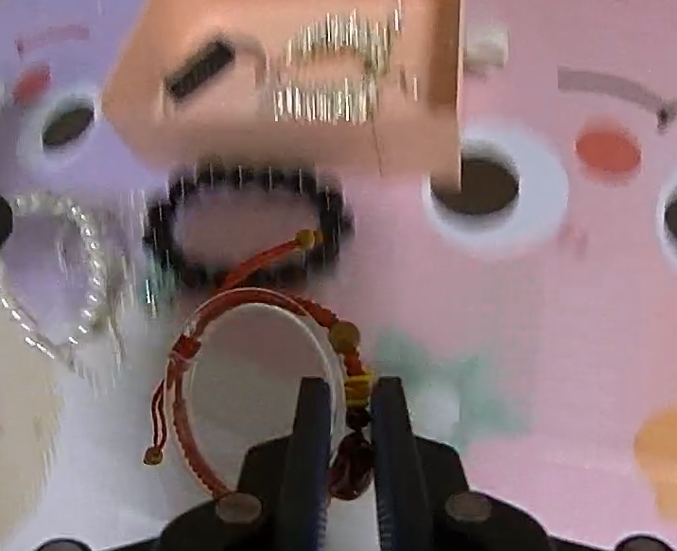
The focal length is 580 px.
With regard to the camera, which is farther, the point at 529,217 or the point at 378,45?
the point at 378,45

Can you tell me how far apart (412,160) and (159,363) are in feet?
0.477

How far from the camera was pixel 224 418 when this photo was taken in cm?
23.7

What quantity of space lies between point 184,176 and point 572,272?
0.188 m

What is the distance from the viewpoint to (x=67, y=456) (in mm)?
242

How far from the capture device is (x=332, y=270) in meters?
0.254

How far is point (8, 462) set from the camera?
0.803 ft

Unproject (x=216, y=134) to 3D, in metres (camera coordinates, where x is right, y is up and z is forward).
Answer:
(-0.056, 0.064, 0.256)

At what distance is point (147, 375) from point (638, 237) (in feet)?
0.757

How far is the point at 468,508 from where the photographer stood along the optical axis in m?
0.080

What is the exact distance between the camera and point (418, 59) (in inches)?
11.46

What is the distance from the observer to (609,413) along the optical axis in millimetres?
209

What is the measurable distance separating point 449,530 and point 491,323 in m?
0.165

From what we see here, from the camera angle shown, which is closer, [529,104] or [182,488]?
[182,488]

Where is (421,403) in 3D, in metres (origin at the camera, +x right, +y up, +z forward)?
(0.033, -0.051, 0.226)

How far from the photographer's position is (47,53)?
361mm

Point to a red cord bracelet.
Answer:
(235, 295)

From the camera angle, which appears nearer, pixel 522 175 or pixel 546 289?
pixel 546 289
